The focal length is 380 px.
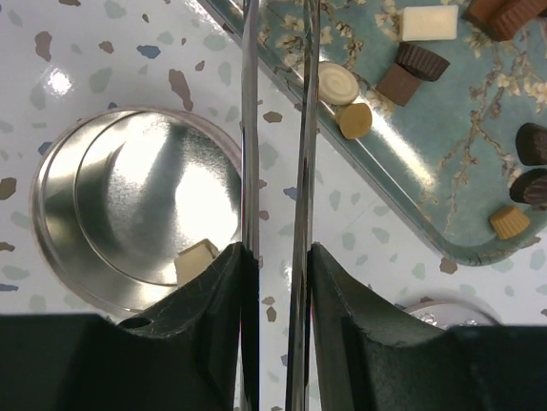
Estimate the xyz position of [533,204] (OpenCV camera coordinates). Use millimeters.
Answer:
(198, -1, 279)

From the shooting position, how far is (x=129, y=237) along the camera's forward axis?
11.35 inches

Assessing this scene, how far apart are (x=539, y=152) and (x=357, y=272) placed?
16.1 centimetres

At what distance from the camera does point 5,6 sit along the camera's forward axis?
10.10 inches

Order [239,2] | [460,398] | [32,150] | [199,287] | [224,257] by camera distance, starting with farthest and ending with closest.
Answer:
[32,150] → [239,2] → [224,257] → [199,287] → [460,398]

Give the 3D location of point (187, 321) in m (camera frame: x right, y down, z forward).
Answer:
(-0.017, 0.023, 0.073)

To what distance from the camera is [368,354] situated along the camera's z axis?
0.051 meters

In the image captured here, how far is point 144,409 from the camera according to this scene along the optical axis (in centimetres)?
4.8

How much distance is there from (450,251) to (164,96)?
24.7 centimetres

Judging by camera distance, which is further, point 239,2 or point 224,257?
point 239,2

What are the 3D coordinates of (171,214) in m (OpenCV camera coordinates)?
(-0.078, 0.007, 0.288)

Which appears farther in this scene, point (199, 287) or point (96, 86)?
point (96, 86)

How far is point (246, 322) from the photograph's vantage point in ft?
0.416

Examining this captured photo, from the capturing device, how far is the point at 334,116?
26.6 centimetres

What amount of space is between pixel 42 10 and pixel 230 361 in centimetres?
27.8

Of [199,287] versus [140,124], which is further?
[140,124]

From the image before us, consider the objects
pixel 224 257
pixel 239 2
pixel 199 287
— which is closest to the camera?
pixel 199 287

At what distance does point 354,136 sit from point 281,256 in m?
0.109

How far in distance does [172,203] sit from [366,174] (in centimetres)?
15.1

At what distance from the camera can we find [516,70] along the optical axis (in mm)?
270

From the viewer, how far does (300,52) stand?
26.4cm

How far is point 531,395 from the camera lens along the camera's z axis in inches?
1.16

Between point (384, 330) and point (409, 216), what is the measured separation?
230 millimetres
